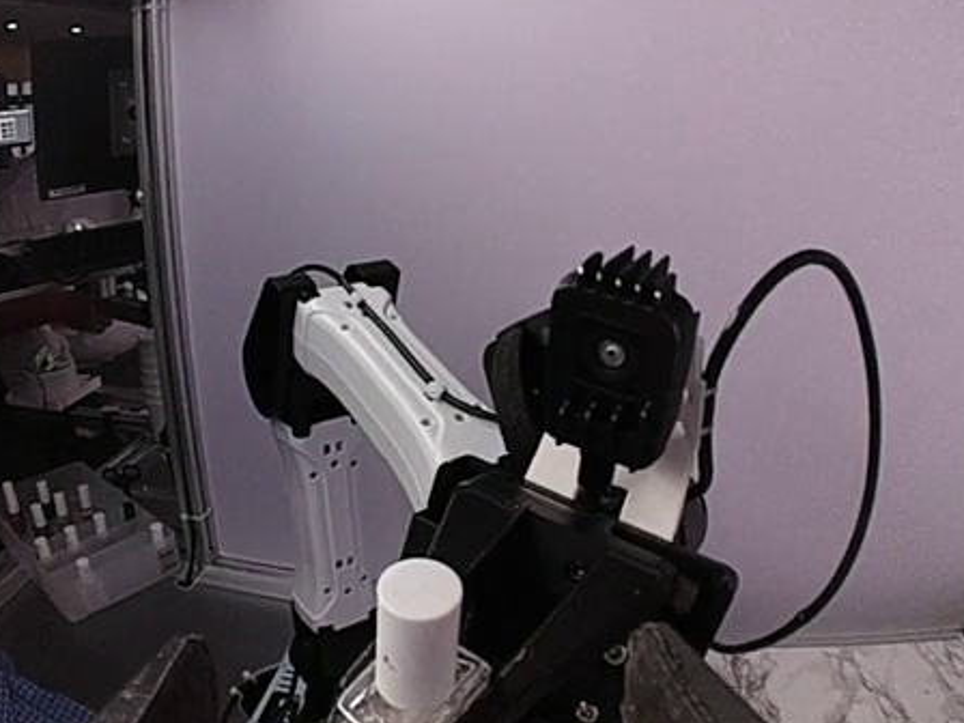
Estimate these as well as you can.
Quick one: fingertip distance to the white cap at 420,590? approx. 3.4 centimeters
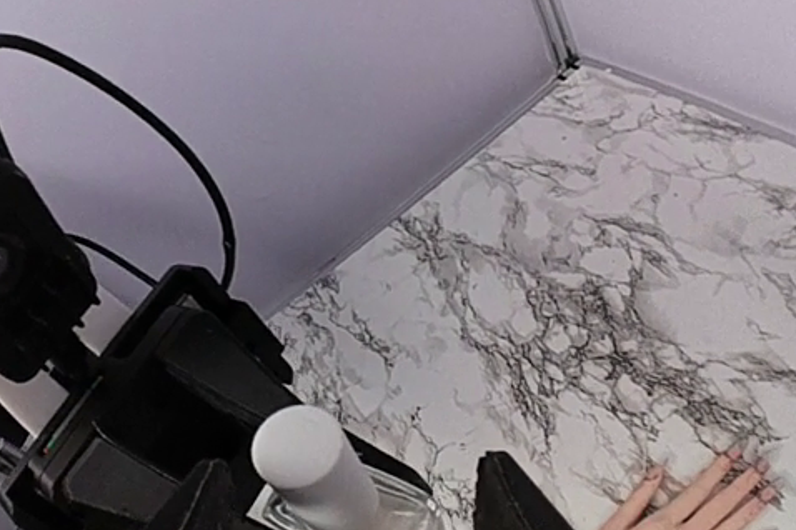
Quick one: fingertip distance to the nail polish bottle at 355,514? approx. 0.6 centimeters
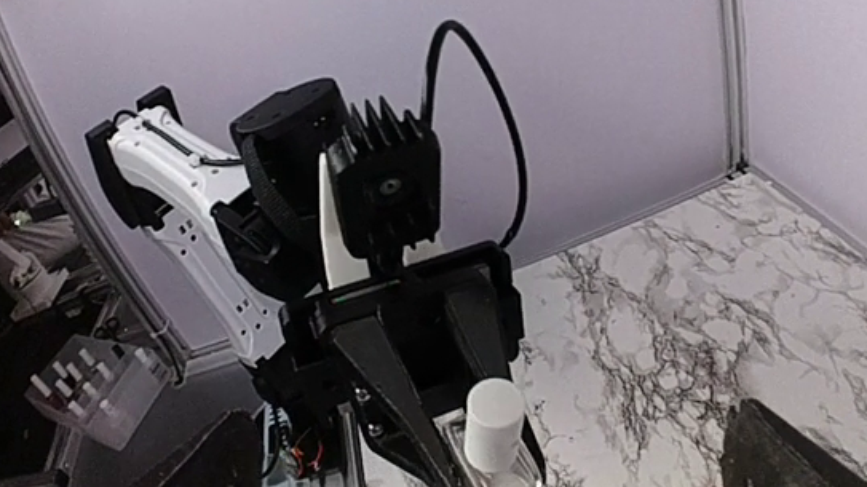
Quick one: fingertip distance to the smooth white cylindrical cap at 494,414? approx. 4.2 centimeters
